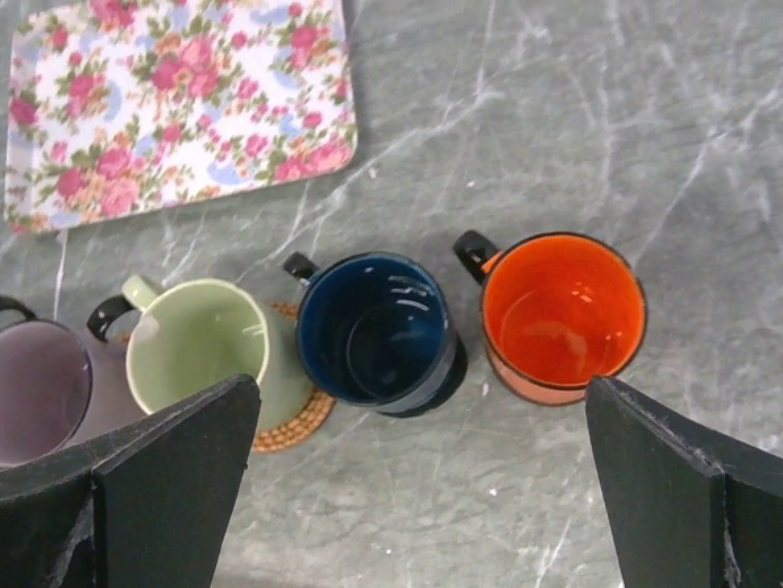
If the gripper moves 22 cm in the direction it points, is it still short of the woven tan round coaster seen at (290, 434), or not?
no
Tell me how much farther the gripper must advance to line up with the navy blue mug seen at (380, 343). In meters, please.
0.162
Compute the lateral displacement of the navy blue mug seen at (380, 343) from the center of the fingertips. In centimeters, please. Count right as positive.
-3.9
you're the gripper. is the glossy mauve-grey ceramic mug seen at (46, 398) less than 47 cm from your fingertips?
yes
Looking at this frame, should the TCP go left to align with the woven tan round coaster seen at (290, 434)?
yes
